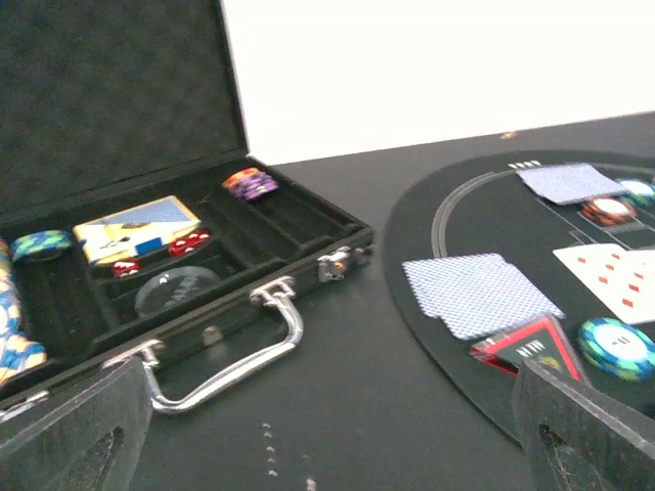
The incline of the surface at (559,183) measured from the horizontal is 5°.
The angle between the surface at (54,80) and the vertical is 4°.
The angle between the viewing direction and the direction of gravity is 55°.
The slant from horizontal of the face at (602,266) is 1°.
